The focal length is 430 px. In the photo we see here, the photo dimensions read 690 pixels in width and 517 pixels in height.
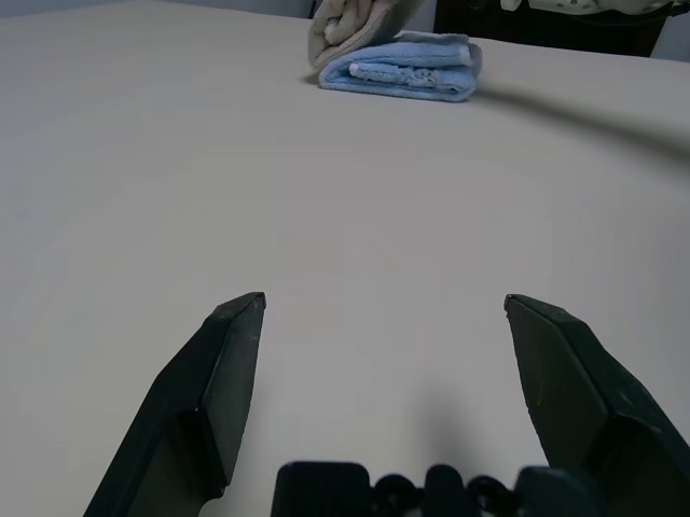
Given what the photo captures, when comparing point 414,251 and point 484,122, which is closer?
point 414,251

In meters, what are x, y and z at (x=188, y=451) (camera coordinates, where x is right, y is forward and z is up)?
(-0.028, 0.077, -0.034)

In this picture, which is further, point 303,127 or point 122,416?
point 303,127

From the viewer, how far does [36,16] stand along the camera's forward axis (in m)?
0.796

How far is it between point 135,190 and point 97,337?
14.3 cm

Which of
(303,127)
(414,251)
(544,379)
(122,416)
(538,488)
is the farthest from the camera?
(303,127)

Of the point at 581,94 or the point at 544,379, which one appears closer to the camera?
the point at 544,379

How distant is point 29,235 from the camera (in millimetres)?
263

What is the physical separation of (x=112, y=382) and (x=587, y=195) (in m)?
0.346

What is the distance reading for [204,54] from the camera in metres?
0.611

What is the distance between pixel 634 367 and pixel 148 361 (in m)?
0.231

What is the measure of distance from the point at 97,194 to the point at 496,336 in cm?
28.1

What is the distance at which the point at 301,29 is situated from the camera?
77.3 cm

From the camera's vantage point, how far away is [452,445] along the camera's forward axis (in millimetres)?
167

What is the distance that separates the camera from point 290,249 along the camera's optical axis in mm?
261

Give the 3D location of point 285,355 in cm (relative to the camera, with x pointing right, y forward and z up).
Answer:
(-2.7, 19.8, -4.3)

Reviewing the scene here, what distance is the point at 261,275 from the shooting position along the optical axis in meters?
0.241

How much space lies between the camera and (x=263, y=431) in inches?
6.67

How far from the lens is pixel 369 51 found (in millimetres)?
462

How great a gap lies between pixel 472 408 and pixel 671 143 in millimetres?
415

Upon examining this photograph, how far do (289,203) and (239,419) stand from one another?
0.720 feet

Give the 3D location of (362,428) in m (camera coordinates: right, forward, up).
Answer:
(0.008, 0.172, -0.066)

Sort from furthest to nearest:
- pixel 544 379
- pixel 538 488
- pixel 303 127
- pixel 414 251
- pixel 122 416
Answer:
pixel 303 127 → pixel 414 251 → pixel 122 416 → pixel 544 379 → pixel 538 488
